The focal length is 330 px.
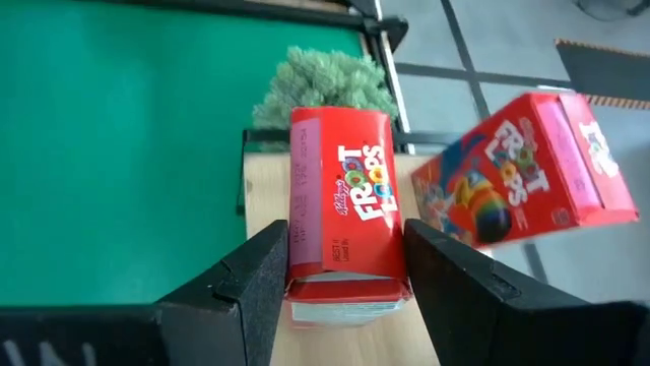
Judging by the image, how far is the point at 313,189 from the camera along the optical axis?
10.1cm

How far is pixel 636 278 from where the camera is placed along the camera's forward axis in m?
1.614

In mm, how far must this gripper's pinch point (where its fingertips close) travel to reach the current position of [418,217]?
170

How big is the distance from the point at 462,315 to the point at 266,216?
175 millimetres

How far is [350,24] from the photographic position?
1.635 ft

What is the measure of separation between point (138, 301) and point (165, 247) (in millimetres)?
55

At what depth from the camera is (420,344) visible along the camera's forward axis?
9.03 inches

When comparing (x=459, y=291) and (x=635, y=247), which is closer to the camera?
(x=459, y=291)

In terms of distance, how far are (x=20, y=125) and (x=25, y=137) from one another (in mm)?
15

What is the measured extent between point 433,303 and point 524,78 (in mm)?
2015

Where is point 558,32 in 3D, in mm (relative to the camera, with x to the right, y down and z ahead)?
(1407, -906, 1976)

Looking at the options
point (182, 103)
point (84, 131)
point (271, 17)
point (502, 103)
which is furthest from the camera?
point (502, 103)

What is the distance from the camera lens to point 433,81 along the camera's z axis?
1.537 m

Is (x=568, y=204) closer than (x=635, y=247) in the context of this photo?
Yes

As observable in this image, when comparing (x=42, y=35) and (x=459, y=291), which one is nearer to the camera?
(x=459, y=291)

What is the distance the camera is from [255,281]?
2.69 inches

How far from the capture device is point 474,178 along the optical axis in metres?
0.207

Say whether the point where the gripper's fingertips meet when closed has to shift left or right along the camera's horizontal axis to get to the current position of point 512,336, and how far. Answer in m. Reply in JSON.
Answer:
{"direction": "right", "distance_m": 0.022}

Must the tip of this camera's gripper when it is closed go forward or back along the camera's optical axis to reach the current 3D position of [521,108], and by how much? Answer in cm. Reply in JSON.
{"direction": "forward", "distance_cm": 6.4}

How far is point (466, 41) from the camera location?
1.710m

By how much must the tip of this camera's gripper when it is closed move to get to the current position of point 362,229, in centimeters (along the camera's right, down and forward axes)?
(0.0, -0.5, -1.3)

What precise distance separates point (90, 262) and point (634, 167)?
7.999ft

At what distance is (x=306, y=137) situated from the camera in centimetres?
10.8

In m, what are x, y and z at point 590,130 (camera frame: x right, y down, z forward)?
(0.134, -0.026, 0.166)

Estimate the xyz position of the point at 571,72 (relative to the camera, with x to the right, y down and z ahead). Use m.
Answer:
(1.404, -0.624, 1.866)

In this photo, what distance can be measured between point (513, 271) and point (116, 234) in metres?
0.363

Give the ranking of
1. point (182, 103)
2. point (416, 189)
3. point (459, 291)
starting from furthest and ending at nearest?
point (182, 103) → point (416, 189) → point (459, 291)
